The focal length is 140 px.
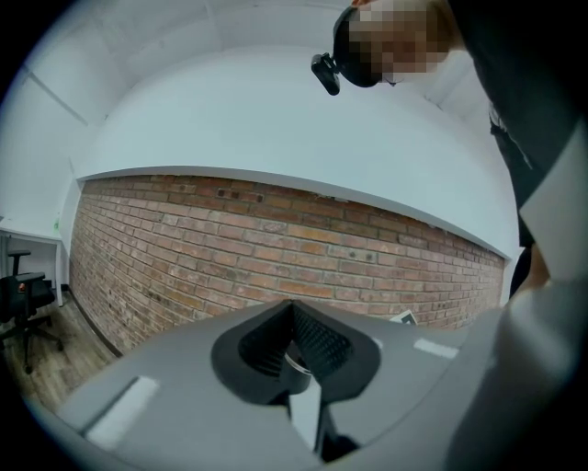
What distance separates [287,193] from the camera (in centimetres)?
60.3

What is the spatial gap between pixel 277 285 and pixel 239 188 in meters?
0.463

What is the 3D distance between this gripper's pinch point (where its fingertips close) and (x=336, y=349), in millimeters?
53

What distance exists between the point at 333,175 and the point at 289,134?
24.5 cm

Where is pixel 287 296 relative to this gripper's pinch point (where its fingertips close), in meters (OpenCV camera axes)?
(-0.034, 0.200, 0.428)

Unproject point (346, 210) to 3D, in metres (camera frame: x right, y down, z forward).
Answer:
(0.242, -0.111, 0.602)

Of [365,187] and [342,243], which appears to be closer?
[365,187]

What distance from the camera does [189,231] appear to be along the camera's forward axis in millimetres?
561

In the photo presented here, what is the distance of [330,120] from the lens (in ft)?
1.671

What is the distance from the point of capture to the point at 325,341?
6.8 cm

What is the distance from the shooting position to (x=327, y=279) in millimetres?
556

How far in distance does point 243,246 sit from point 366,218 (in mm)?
560

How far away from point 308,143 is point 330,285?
58.4 cm

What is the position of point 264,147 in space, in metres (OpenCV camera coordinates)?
(-0.112, -0.332, 0.475)

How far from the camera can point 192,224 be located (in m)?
0.567

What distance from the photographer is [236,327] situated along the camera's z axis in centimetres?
6.1

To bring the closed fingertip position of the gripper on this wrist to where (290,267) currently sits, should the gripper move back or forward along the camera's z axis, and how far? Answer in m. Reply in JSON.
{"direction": "forward", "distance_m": 0.448}

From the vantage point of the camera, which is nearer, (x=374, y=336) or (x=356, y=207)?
(x=374, y=336)

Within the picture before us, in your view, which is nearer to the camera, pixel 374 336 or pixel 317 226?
pixel 374 336

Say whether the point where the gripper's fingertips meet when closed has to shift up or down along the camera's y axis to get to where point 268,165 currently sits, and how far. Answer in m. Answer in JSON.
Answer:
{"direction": "up", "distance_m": 0.304}

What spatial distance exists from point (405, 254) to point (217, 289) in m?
0.901

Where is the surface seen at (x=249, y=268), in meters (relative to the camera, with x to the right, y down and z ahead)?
(-0.181, 0.138, 0.550)

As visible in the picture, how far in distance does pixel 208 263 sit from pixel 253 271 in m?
0.207

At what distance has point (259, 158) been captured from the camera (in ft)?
1.537

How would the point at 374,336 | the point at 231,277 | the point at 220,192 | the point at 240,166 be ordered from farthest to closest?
the point at 220,192, the point at 231,277, the point at 240,166, the point at 374,336

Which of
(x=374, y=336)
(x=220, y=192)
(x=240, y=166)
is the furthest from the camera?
(x=220, y=192)

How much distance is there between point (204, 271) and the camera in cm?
53.8
